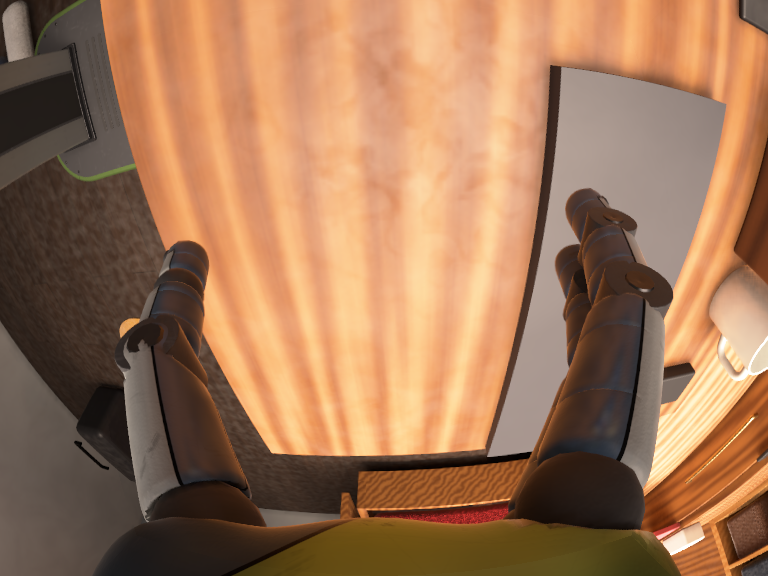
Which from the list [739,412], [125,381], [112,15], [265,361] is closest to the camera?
[125,381]

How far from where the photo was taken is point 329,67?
0.199 meters

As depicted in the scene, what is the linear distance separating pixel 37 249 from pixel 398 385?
5.870ft

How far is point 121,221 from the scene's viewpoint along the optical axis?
107.9 centimetres

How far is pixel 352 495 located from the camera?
239.7 centimetres

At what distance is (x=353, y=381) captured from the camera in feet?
1.235

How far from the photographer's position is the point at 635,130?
0.645 ft

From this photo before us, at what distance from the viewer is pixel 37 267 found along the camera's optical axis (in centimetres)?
119.3

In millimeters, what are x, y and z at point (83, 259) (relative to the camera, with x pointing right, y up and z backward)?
(-1262, 120, -1173)

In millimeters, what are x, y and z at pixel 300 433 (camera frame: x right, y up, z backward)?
(-110, -191, -446)

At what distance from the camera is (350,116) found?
22.0 cm

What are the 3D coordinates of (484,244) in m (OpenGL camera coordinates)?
(0.078, 0.034, -0.277)

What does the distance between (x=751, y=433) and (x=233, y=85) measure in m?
1.508

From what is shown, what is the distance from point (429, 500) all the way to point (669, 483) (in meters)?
1.245

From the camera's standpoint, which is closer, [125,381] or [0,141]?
[125,381]

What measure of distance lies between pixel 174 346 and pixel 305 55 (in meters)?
0.198

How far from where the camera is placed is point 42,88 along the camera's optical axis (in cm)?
45.5

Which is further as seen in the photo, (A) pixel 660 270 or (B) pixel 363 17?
(A) pixel 660 270

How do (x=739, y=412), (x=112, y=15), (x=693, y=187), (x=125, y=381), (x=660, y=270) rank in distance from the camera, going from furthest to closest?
(x=739, y=412) → (x=660, y=270) → (x=693, y=187) → (x=112, y=15) → (x=125, y=381)

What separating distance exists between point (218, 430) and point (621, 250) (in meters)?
0.100

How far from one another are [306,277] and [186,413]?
23.9 centimetres

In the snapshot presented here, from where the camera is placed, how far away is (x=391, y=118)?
22.0 cm
